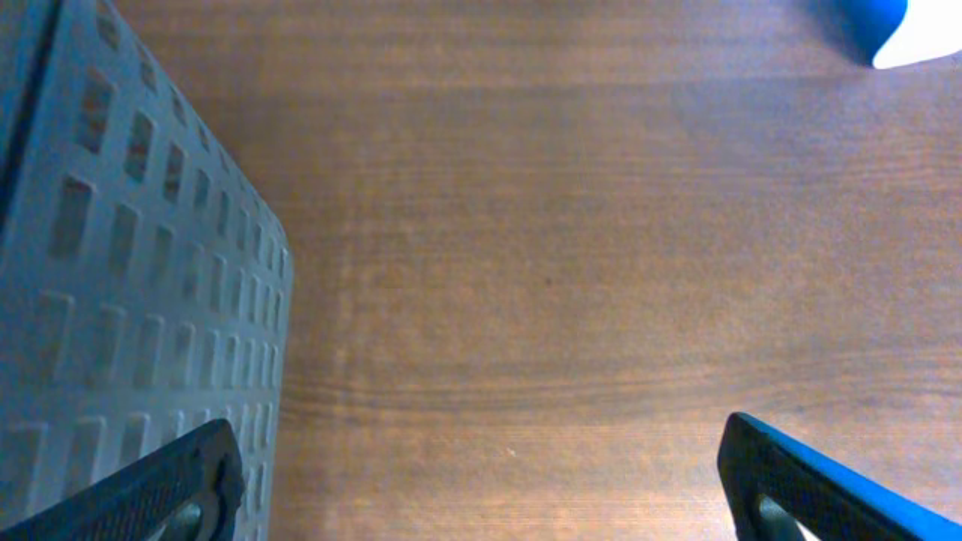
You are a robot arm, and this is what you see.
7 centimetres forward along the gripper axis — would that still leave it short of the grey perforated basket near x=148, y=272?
Yes.
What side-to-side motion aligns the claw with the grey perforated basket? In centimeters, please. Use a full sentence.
The left-right offset of the grey perforated basket with respect to the end effector is 12.7 centimetres left.
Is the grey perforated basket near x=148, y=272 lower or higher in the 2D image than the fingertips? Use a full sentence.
The grey perforated basket near x=148, y=272 is higher in the 2D image.
